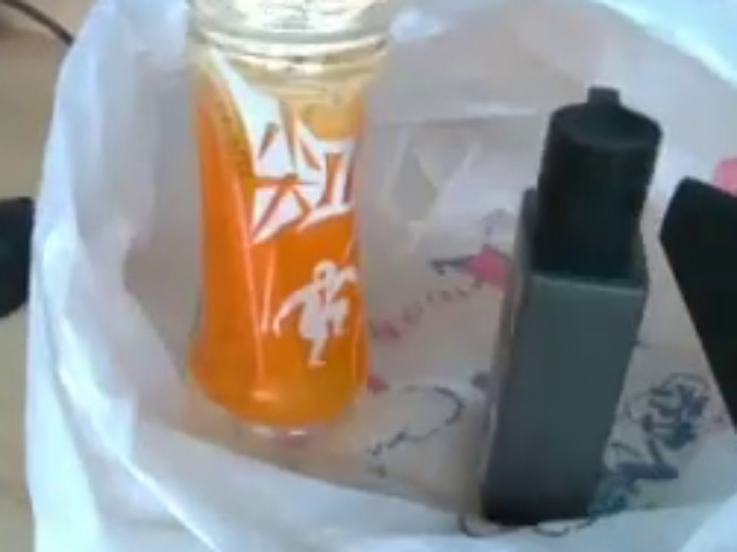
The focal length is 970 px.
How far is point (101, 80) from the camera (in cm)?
33.3
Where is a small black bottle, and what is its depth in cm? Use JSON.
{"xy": [579, 274], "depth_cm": 27.6}
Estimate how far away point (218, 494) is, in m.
0.300
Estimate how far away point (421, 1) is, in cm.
39.3
